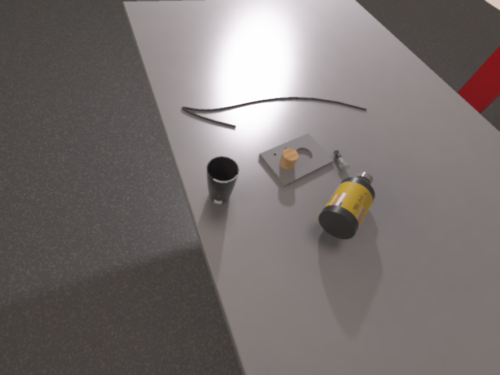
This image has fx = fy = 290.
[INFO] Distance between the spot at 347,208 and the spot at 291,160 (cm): 14.0cm
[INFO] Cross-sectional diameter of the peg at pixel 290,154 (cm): 3.1cm
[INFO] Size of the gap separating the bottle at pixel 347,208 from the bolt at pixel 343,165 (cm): 3.3cm
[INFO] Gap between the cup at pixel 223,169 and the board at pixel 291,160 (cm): 9.6cm
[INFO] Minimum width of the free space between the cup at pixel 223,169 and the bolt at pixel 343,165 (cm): 23.3cm
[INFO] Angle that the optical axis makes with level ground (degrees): 55°
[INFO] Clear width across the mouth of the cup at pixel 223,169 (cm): 4.9cm
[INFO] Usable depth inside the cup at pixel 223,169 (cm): 7.3cm
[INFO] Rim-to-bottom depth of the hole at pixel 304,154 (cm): 0.7cm
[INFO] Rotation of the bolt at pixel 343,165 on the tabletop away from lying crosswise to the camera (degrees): 75°
